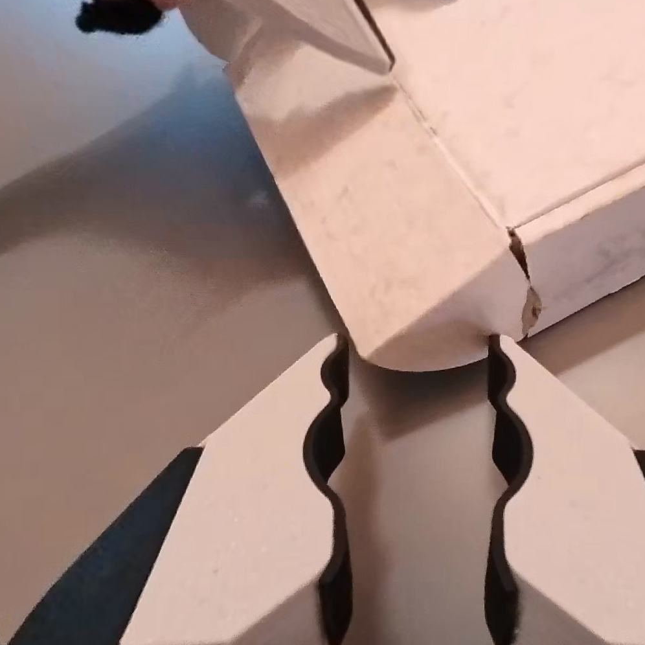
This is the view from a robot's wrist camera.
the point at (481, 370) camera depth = 0.171 m
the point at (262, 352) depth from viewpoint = 0.208 m
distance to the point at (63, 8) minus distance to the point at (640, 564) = 0.331 m
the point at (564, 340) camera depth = 0.164 m
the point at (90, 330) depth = 0.245 m
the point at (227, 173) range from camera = 0.264 m
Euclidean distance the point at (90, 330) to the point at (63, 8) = 0.252 m
